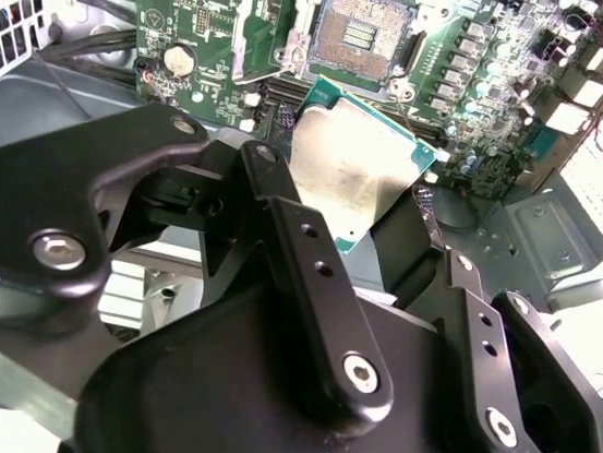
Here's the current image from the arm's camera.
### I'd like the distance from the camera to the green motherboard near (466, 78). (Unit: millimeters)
~300 mm

